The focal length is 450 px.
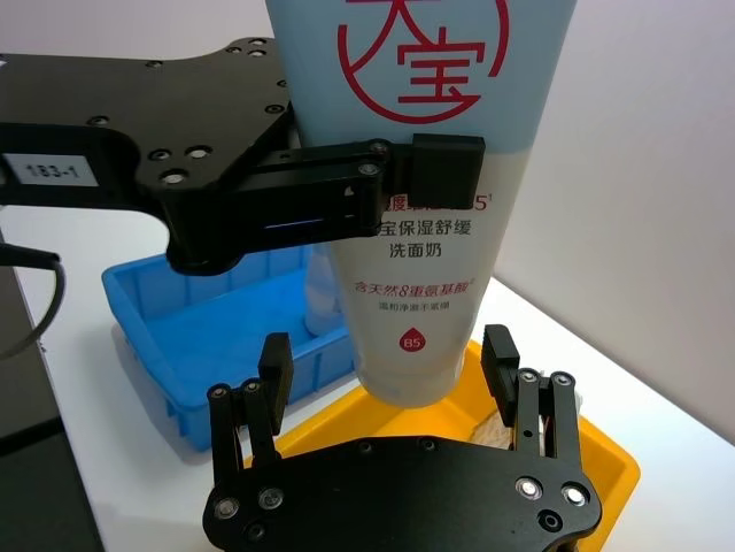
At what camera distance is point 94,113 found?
11.0 cm

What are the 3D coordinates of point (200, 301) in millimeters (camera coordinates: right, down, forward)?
(-178, 28, 475)

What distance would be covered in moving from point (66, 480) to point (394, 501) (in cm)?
124.5

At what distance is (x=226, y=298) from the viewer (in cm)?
48.9

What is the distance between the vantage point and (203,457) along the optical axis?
345 millimetres

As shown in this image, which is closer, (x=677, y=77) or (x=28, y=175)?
(x=28, y=175)

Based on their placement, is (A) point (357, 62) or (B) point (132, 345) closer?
(A) point (357, 62)

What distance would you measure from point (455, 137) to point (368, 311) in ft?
0.210

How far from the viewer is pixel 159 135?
10.6cm

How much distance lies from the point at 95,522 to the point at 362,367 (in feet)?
0.850

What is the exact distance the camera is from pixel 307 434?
29.7 cm

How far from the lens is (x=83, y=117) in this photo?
10.8cm

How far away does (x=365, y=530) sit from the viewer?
0.085 meters

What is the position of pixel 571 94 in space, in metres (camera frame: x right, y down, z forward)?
(0.204, -0.182, 0.452)

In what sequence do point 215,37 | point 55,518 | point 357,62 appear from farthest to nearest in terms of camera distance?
point 55,518 > point 215,37 > point 357,62

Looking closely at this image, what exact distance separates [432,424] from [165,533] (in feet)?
0.721

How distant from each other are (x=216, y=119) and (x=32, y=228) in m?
0.557

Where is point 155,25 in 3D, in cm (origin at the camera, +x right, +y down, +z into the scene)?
(-31.6, -36.8, 66.0)

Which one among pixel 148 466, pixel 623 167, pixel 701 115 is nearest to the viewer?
pixel 148 466

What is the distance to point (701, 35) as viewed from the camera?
1.183ft

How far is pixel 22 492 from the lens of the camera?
39.20 inches

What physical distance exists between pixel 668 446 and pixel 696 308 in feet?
0.439

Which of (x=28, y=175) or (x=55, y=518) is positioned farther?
(x=55, y=518)
